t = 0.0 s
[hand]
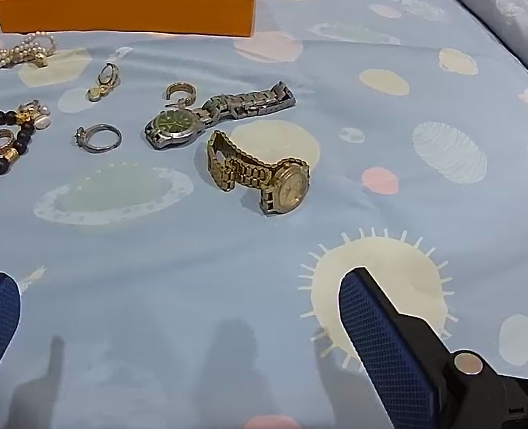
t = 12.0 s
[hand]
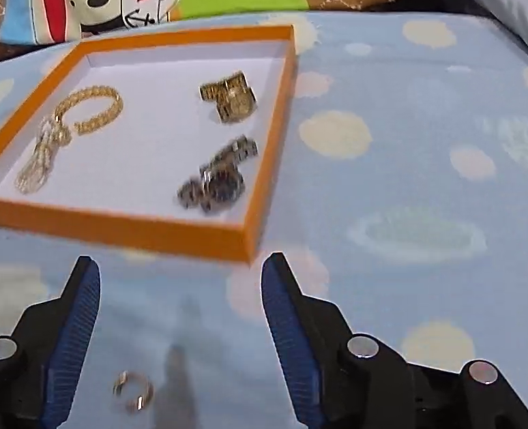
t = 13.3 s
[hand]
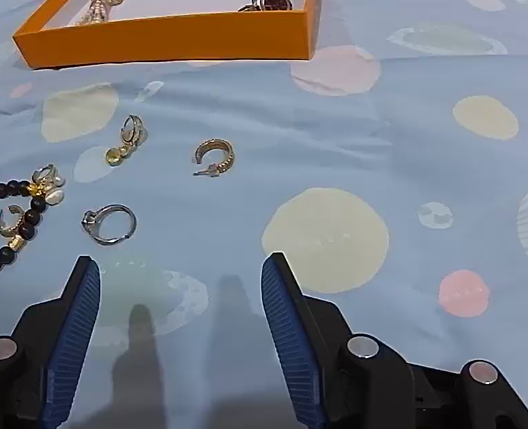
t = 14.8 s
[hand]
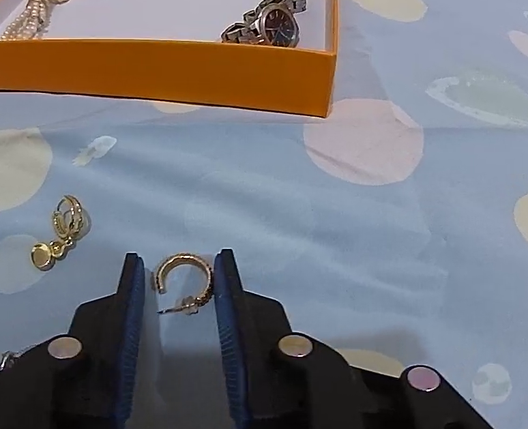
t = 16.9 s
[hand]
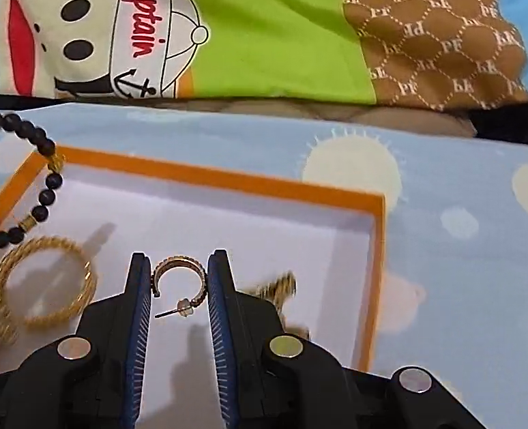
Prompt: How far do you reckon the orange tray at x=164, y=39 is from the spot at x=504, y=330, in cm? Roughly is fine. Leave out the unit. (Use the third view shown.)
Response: 23

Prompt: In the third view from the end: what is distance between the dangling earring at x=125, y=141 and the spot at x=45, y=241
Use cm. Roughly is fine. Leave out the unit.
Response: 7

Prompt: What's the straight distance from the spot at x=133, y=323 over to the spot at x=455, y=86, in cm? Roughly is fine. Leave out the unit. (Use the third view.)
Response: 19

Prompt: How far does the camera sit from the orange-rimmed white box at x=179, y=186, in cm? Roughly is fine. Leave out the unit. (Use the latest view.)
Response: 23

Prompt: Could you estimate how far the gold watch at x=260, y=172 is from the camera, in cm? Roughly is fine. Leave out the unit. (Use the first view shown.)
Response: 19

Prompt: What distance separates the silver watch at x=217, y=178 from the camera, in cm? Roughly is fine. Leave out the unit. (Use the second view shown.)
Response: 24

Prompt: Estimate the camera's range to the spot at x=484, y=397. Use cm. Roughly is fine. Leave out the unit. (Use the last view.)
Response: 17

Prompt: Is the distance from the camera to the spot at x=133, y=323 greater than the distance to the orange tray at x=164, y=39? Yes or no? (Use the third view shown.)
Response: No.

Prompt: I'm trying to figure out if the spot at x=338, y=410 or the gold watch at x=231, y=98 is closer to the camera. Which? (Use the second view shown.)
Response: spot at x=338, y=410

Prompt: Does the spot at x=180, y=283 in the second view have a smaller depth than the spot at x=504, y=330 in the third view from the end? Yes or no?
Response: No.

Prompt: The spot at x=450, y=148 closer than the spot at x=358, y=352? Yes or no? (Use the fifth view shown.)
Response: No.

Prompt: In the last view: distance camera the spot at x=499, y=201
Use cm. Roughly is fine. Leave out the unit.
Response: 24

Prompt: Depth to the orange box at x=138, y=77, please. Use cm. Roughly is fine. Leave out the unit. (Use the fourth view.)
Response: 16

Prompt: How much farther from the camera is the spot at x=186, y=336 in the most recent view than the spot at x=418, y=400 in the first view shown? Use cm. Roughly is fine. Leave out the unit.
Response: 11

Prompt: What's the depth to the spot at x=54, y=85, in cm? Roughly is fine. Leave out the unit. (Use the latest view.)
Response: 34

